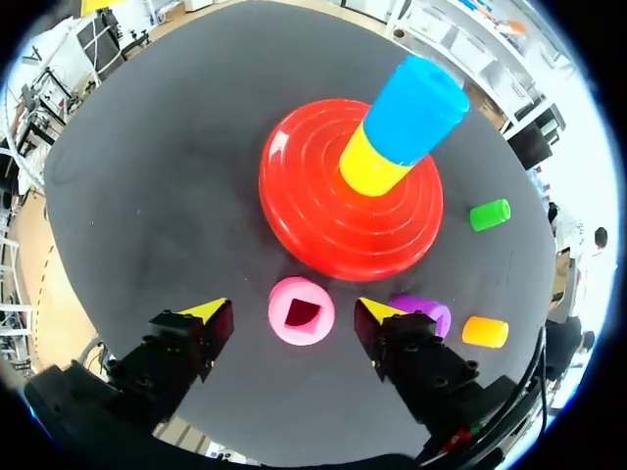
Point (255, 108) and the yellow cylinder near (372, 166) differ in depth, and the closer of them is the yellow cylinder near (372, 166).
Of the pink cylinder near (301, 311) and point (417, 268), the more distant from the viewpoint is point (417, 268).
In the comparison between point (309, 326) and the blue cylinder near (416, 109), the closer to the camera is the blue cylinder near (416, 109).
Point (168, 337) sits 6 cm from the camera.
From the camera's viewpoint, the closer of point (459, 213) and point (369, 179) is point (369, 179).
Between the blue cylinder near (416, 109) and the yellow cylinder near (372, 166), the distance is 5 cm.
The depth at point (378, 218) is 14 cm.
